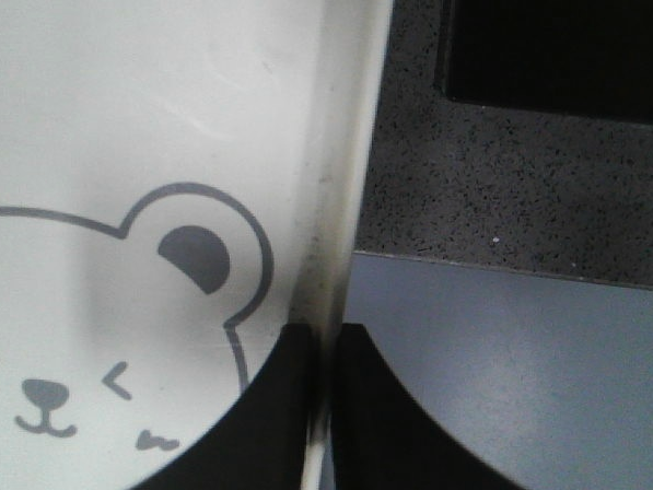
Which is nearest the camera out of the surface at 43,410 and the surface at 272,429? That's the surface at 272,429.
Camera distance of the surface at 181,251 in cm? About 12.7 centimeters.
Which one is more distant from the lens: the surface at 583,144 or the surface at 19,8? The surface at 583,144 is deeper.
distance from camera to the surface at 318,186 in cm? Close to 12.6 centimeters.
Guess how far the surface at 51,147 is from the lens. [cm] The depth is 12.0 centimeters.
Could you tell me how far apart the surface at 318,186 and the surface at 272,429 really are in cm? 6.3 centimeters
